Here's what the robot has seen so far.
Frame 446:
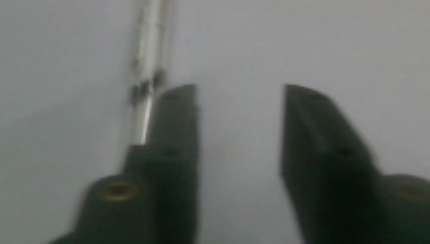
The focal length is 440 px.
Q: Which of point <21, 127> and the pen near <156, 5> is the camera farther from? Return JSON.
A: {"value": "pen near <156, 5>"}
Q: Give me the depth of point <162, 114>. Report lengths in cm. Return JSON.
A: {"value_cm": 9.2}
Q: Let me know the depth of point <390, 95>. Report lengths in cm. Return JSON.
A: {"value_cm": 16.9}
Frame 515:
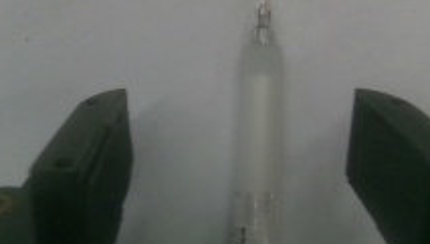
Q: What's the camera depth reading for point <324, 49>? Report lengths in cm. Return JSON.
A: {"value_cm": 12.7}
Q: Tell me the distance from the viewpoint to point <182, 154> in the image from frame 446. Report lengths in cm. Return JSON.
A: {"value_cm": 7.8}
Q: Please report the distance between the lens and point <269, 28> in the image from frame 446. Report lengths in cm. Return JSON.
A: {"value_cm": 16.7}
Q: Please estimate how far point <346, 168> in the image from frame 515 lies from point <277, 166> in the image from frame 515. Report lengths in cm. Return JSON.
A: {"value_cm": 1.9}
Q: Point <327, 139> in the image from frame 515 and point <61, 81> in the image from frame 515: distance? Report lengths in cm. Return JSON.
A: {"value_cm": 7.5}
